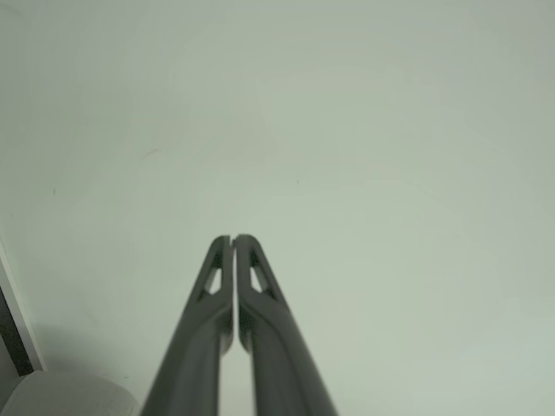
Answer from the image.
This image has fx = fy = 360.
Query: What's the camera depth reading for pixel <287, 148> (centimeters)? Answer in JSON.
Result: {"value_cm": 57.8}
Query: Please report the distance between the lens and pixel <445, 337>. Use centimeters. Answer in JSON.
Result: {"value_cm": 80.7}
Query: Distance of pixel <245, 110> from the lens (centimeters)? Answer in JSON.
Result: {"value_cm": 54.2}
